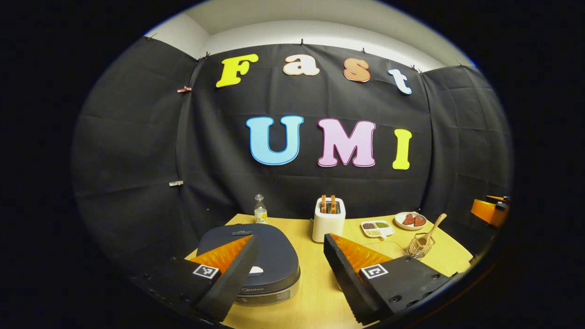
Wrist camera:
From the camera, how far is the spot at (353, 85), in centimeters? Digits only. 77.0
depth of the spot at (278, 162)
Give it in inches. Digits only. 32.9
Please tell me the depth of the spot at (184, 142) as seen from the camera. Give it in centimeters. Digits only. 81.2
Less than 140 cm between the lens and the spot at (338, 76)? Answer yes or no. yes
